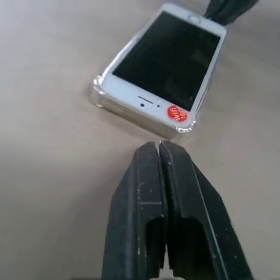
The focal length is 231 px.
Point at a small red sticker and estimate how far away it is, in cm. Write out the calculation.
Location: (176, 113)
Endpoints: (167, 108), (185, 120)
Apparent size = √((185 - 167)² + (120 - 108)²) = 22 px
Real size ≈ 1.0 cm
Depth = focal length × real size / apparent size = 231 × 1.0 / 22 = 10.5 cm
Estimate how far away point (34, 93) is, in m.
0.112
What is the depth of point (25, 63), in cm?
12.1
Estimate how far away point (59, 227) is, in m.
0.076
